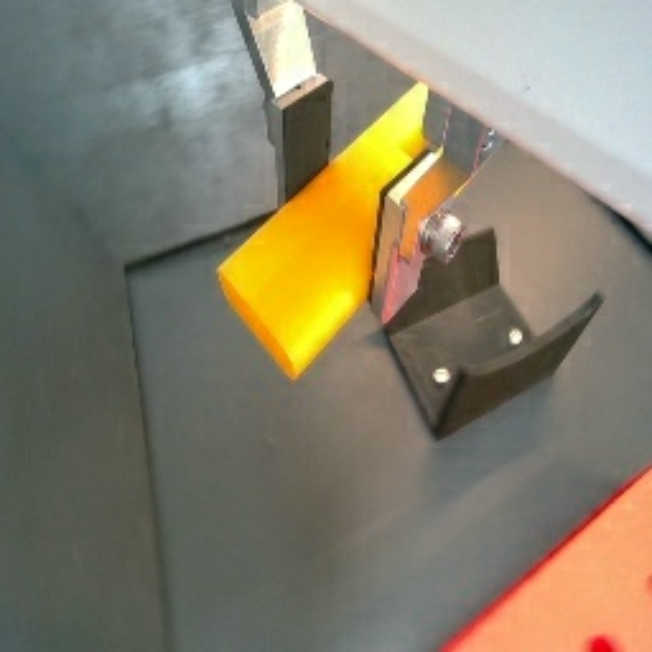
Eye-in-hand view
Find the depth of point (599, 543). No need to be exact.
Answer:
approximately 23cm
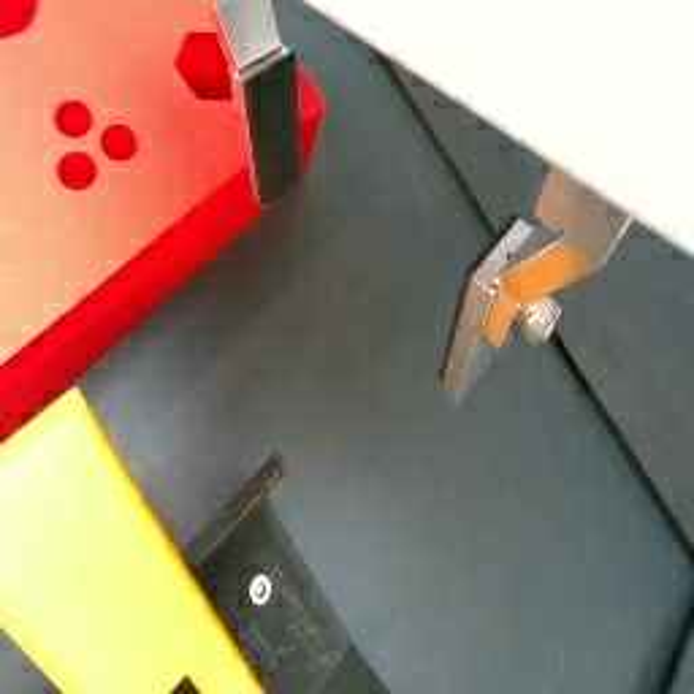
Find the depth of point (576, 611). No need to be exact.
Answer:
approximately 25cm
